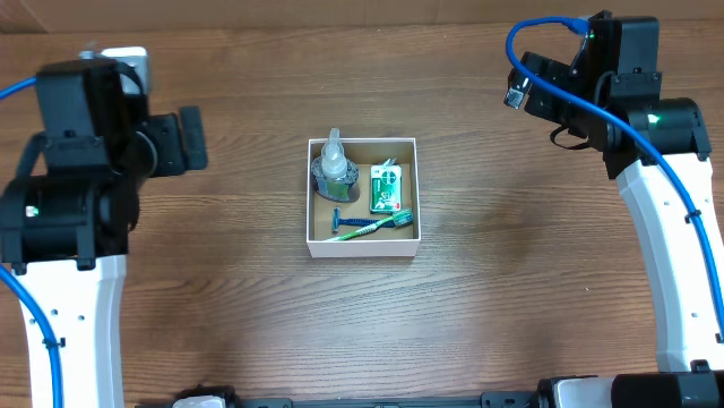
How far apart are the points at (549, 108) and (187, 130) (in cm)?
42.4
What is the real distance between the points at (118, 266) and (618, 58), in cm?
48.0
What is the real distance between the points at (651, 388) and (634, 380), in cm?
2.6
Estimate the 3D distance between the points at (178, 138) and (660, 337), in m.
0.490
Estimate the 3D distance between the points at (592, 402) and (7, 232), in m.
0.592
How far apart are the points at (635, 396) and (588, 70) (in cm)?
31.5
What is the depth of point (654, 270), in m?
0.448
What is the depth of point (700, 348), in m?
0.397
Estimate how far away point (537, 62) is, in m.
0.628
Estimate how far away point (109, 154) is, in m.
0.410
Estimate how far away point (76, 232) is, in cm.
36.3
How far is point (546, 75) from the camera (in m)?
0.614
